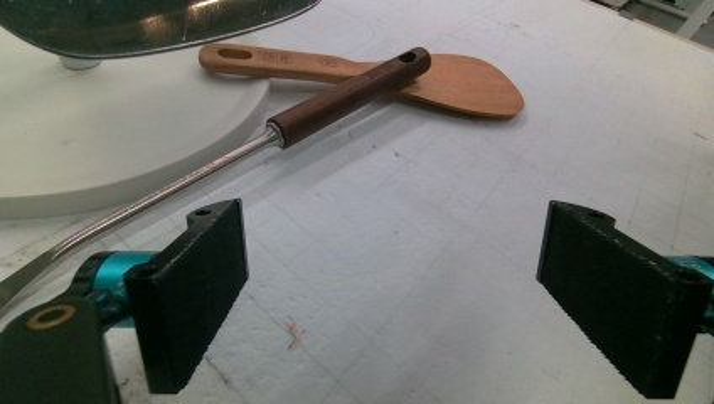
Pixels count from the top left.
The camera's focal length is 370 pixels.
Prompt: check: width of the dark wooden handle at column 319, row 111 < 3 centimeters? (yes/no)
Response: yes

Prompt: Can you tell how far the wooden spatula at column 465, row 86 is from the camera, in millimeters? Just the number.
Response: 263

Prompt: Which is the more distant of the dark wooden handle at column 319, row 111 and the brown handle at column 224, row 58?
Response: brown handle

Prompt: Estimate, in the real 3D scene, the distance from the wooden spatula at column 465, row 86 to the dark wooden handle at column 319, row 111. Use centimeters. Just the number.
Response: 12.7

